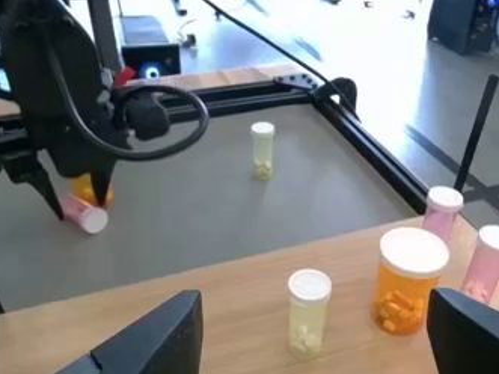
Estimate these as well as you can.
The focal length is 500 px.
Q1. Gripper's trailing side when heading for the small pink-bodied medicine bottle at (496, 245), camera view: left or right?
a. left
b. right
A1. a

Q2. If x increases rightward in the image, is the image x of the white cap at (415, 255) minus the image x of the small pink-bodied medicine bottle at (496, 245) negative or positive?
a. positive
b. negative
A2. b

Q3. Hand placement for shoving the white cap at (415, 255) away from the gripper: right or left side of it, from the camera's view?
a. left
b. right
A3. a

